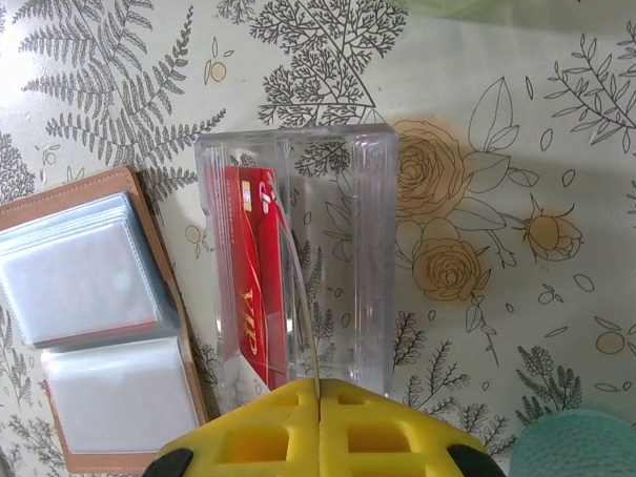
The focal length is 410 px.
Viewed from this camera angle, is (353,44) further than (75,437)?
No

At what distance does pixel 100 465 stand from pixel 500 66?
0.280 meters

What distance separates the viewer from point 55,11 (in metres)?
0.188

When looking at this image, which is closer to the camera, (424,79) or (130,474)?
(424,79)

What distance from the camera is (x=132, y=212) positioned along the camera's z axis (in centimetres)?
19.1

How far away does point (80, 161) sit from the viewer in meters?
0.203

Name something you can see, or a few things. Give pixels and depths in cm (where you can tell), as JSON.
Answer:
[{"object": "held card", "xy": [308, 318]}, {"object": "card holder", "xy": [91, 307], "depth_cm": 20.4}, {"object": "clear box", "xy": [336, 265]}, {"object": "table", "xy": [522, 148], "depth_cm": 14.7}, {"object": "red credit cards", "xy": [255, 295], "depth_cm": 14.1}, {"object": "teal cup", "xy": [585, 454], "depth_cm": 13.6}]

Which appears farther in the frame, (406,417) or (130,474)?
(130,474)

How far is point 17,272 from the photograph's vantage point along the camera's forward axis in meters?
0.213

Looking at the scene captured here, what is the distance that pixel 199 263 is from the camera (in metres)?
0.197

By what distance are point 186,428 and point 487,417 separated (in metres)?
0.144

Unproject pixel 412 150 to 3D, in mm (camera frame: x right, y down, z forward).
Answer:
(36, -34, 158)

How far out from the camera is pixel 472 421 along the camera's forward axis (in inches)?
6.94

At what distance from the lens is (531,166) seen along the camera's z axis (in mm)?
148

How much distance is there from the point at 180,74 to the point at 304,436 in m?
0.163

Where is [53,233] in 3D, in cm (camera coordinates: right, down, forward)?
(-13.3, -0.2, 20.3)

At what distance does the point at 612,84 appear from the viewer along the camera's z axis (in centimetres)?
13.6

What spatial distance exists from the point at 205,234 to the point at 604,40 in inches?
6.68
